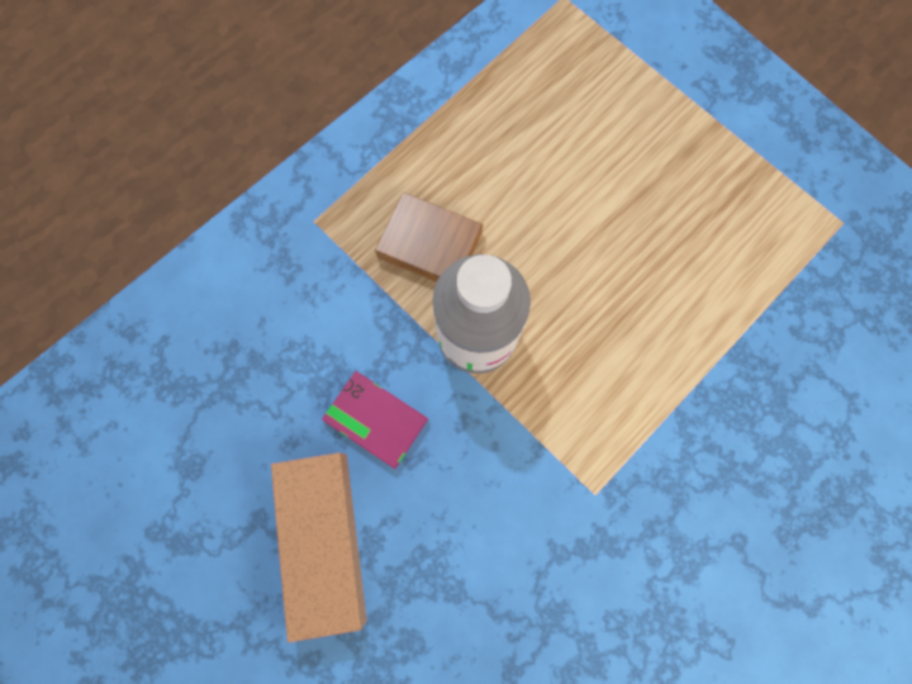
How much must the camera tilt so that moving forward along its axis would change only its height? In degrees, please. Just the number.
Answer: 13
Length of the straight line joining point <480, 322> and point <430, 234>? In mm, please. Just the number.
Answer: 132
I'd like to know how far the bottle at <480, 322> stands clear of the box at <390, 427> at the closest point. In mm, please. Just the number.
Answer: 43
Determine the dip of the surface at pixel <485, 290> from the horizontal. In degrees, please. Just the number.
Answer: 0
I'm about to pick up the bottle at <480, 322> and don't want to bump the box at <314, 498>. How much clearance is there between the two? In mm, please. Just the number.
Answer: 100
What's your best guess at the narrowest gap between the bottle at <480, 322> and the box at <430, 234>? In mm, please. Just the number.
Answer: 8
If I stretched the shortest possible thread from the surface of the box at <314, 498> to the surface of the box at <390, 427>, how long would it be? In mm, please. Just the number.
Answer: 11
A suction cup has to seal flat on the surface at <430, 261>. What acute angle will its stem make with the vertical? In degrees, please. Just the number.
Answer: 0
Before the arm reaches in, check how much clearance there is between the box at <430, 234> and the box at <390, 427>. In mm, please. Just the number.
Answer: 88
